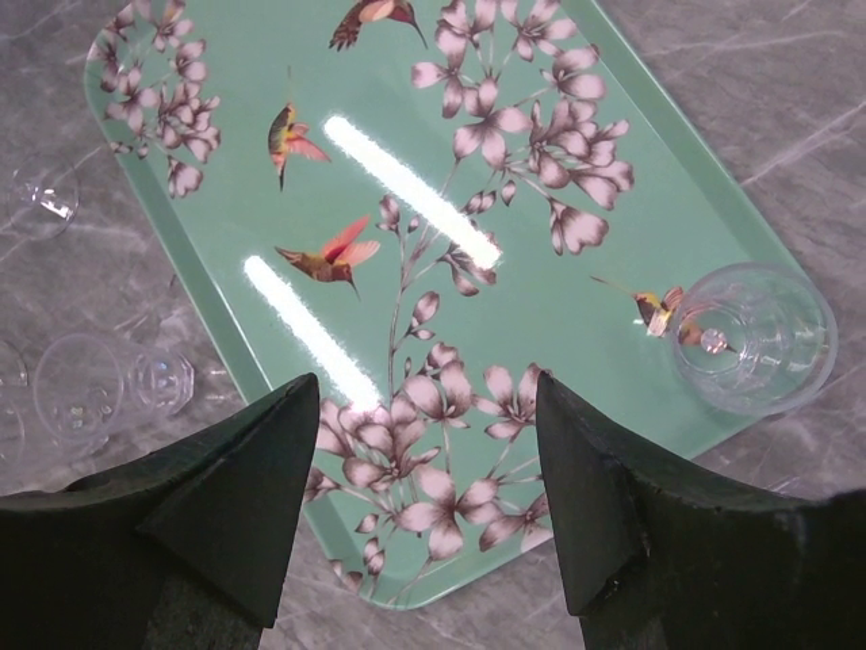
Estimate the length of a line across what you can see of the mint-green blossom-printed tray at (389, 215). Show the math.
Actual span ≈ 31.4 cm
Edges: (214, 338), (669, 98)
Span in pixels = √((669 - 214)² + (338 - 98)²) = 514 px
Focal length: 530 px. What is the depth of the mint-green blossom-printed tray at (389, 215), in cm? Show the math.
Depth = focal length × actual span / span in pixels = 530 × 31.4 / 514 = 32.4 cm
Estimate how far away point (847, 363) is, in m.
0.277
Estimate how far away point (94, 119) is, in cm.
40.1
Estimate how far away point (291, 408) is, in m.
0.122
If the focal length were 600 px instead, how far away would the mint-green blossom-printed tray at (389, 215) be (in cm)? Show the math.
Depth = focal length × actual span / span in pixels = 600 × 31.4 / 514 = 36.7 cm
